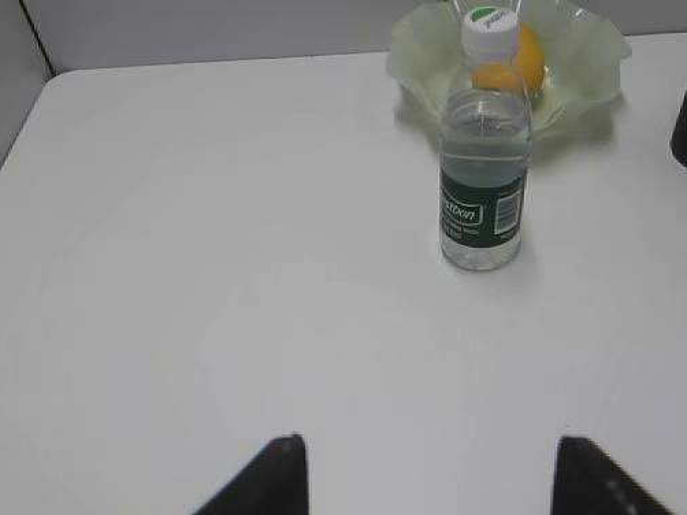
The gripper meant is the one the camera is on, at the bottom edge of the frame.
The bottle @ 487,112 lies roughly 32 cm from the fingertips.
